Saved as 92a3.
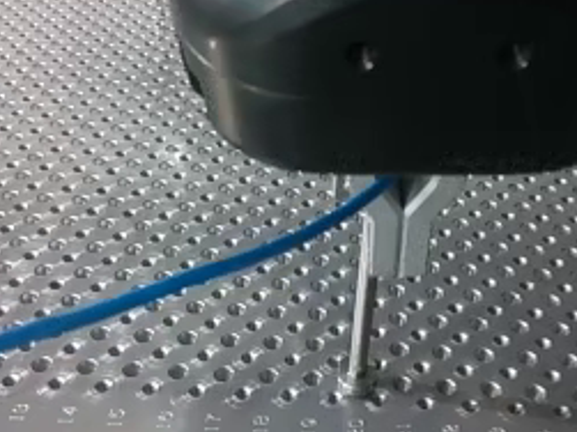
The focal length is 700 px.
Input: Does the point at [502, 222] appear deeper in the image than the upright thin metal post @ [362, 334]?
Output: yes
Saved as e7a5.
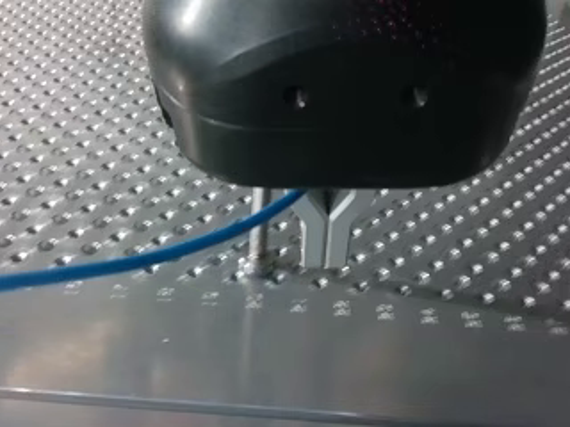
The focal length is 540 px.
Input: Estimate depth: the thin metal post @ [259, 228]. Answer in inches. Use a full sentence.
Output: The camera sees the thin metal post @ [259, 228] at a depth of 9.6 inches.
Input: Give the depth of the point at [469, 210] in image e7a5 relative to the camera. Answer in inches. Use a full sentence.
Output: The camera sees the point at [469, 210] in image e7a5 at a depth of 12.5 inches.
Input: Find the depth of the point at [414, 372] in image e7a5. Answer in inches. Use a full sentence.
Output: From the look of it, the point at [414, 372] in image e7a5 is 8.7 inches from the camera.
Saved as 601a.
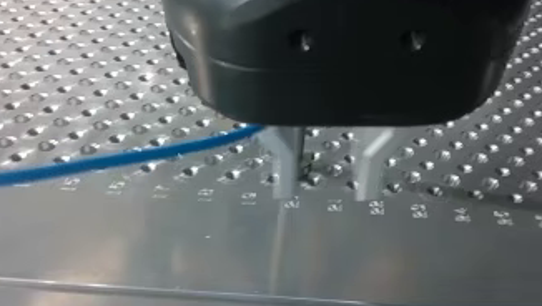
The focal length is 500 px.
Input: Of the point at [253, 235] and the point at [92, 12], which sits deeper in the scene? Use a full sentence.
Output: Of the two, the point at [253, 235] and the point at [92, 12], the farther is the point at [92, 12].
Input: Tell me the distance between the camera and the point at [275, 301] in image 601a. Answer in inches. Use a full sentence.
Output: The estimated depth of the point at [275, 301] in image 601a from the camera is 7.4 inches.
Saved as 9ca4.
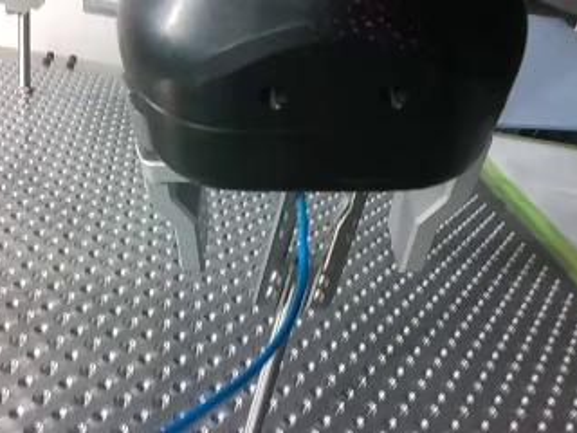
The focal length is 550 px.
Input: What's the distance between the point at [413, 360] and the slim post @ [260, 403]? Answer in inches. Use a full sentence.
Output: The segment joining the point at [413, 360] and the slim post @ [260, 403] has a length of 6.3 inches.
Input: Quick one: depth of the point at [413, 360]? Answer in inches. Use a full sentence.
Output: The camera is separated from the point at [413, 360] by 14.4 inches.
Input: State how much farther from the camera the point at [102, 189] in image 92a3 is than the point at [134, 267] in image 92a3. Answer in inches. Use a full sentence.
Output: The point at [102, 189] in image 92a3 is farther from the camera than the point at [134, 267] in image 92a3 by 2.2 inches.
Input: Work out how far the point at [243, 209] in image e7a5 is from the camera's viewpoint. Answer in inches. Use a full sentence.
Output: Along the camera's viewing axis, the point at [243, 209] in image e7a5 is 11.6 inches out.
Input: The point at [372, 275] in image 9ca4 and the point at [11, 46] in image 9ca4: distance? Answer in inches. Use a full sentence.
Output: The vector from the point at [372, 275] in image 9ca4 to the point at [11, 46] in image 9ca4 has a length of 24.3 inches.
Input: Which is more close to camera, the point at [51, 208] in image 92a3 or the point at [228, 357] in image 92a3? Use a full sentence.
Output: Comparing the point at [51, 208] in image 92a3 and the point at [228, 357] in image 92a3, the smaller distance from the camera belongs to the point at [228, 357] in image 92a3.
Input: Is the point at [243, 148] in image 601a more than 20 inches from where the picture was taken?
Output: no
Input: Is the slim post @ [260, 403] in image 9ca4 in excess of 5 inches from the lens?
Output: yes
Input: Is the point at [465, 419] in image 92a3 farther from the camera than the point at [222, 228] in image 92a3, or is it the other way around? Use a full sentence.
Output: Comparing how far the point at [465, 419] in image 92a3 and the point at [222, 228] in image 92a3 are from the camera, the farther is the point at [222, 228] in image 92a3.
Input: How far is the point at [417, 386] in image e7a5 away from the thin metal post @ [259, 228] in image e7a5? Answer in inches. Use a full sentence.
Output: The distance of the point at [417, 386] in image e7a5 from the thin metal post @ [259, 228] in image e7a5 is about 3.7 inches.
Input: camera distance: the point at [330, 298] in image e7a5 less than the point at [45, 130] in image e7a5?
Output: yes
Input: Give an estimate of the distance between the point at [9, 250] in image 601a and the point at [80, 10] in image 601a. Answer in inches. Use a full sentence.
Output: Measured in 3D, the distance from the point at [9, 250] in image 601a to the point at [80, 10] in image 601a is 8.7 inches.
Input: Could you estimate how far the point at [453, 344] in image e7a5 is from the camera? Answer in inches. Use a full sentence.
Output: The depth of the point at [453, 344] in image e7a5 is 9.2 inches.
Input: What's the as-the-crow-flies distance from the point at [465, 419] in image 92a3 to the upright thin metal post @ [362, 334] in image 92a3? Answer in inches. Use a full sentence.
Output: The upright thin metal post @ [362, 334] in image 92a3 lies at a distance from the point at [465, 419] in image 92a3 of about 2.3 inches.
